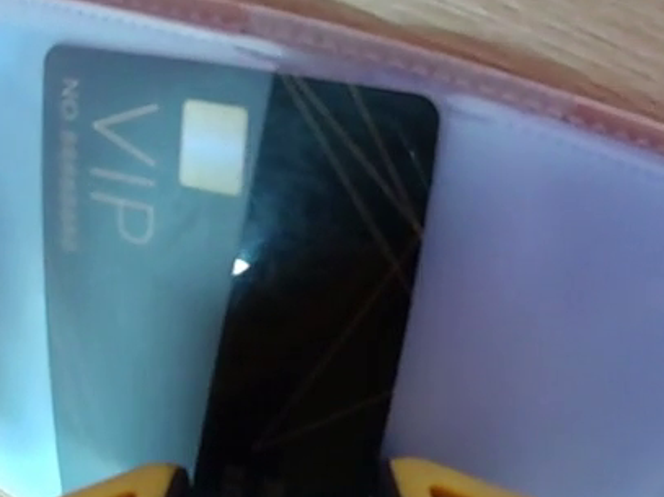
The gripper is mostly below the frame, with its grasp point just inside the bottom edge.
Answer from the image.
Which direction and how far sideways to align the fingertips with the black credit card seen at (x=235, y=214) in m? Return JSON. Positive means left.
Answer:
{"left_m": 0.007}
How far ahead of your fingertips is the black credit card, counting only the way the gripper faces in m? Return JSON.
Answer:
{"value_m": 0.017}
Say the move that gets the fingers lined up with the card holder seen at (x=638, y=307). Measure in m. Return JSON. Positive means left and up.
Answer:
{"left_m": -0.045, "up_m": 0.031}
